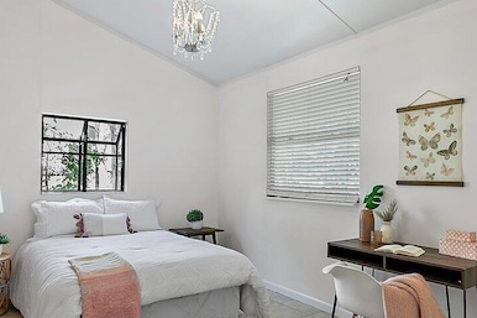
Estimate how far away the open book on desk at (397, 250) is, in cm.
267.6
